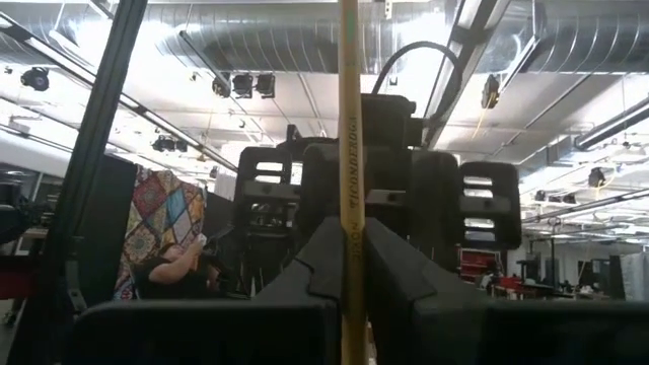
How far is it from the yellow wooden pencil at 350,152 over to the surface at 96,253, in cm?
320.4 cm

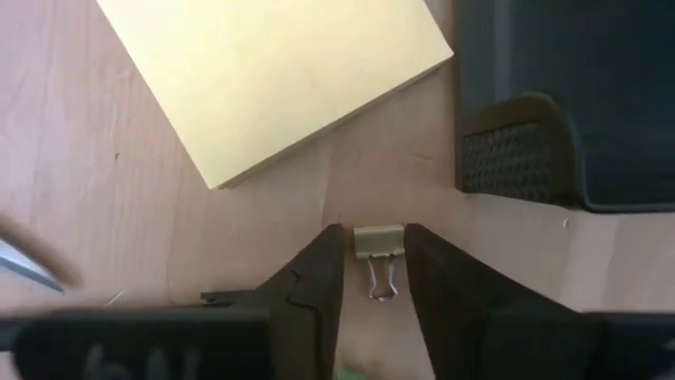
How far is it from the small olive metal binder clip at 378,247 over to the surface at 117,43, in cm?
10.3 cm

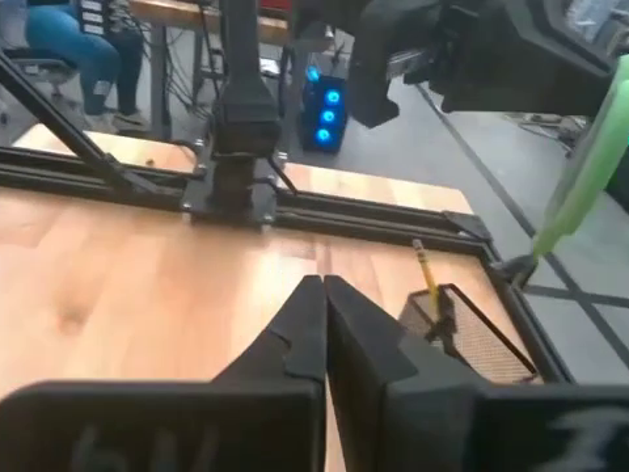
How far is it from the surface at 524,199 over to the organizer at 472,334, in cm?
266.4 cm

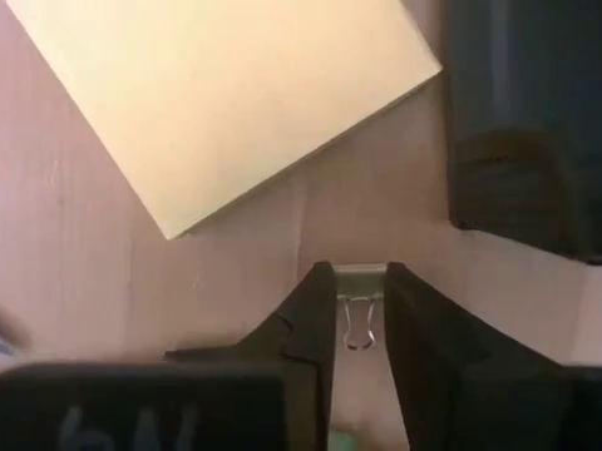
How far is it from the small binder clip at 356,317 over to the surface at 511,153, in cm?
6.1 cm

